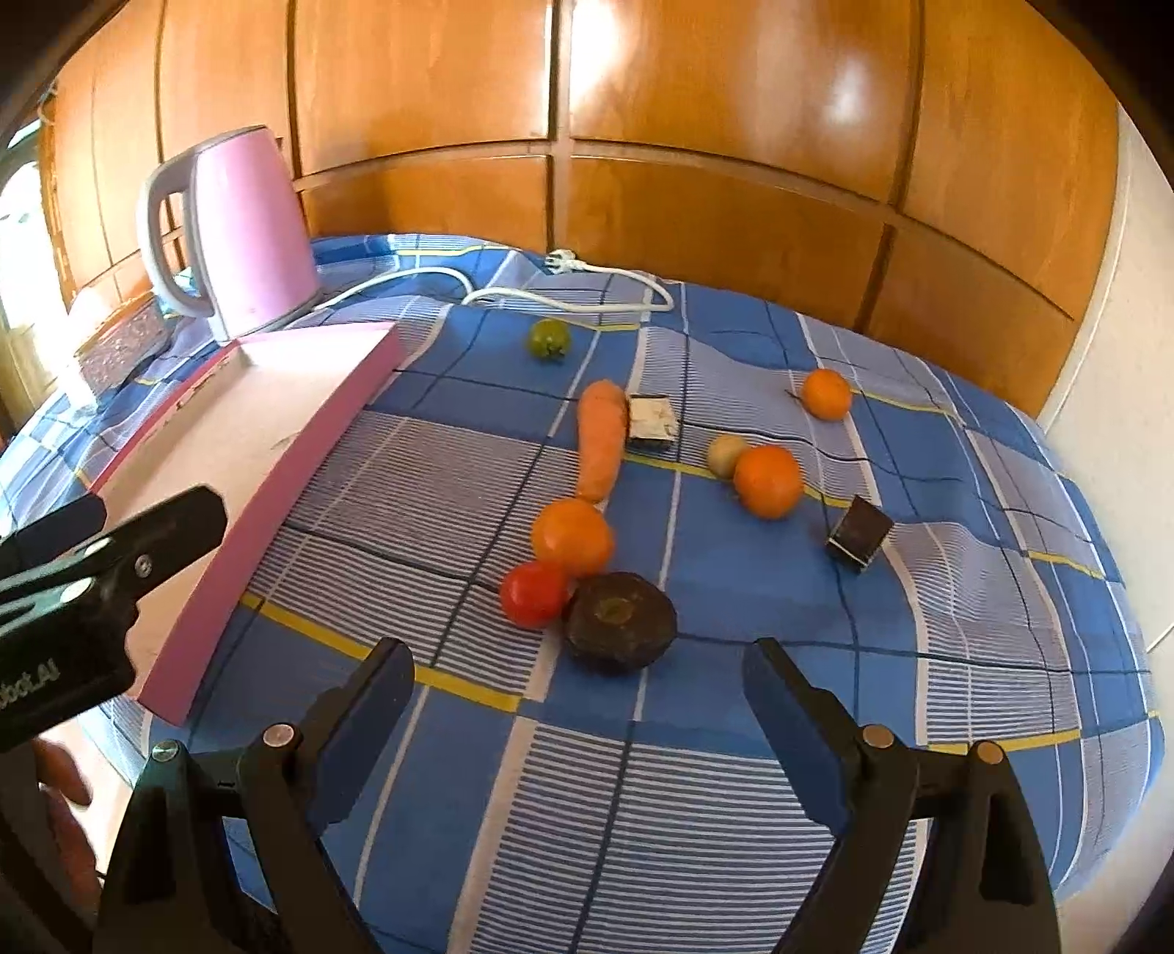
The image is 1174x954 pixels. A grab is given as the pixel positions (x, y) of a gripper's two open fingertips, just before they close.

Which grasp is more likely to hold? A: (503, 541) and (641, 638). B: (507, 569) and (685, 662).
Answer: B

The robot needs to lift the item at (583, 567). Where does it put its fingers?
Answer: [[524, 666], [621, 517]]

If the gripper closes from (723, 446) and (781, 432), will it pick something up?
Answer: No

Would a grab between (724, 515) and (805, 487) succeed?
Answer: Yes

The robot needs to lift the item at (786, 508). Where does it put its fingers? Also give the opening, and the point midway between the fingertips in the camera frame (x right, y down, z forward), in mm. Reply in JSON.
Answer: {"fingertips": [[707, 502], [809, 487]], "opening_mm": 70, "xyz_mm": [100, -10, 229]}

